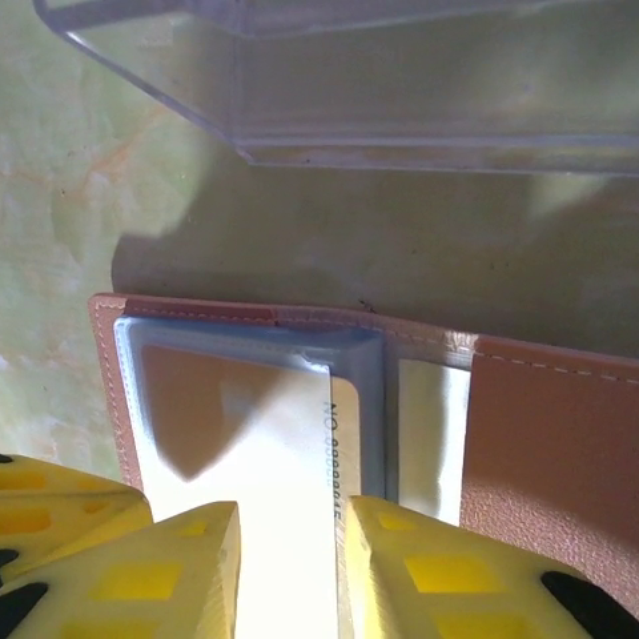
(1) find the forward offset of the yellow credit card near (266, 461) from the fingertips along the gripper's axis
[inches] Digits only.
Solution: 0.6
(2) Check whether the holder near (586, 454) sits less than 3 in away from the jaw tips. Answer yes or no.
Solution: yes
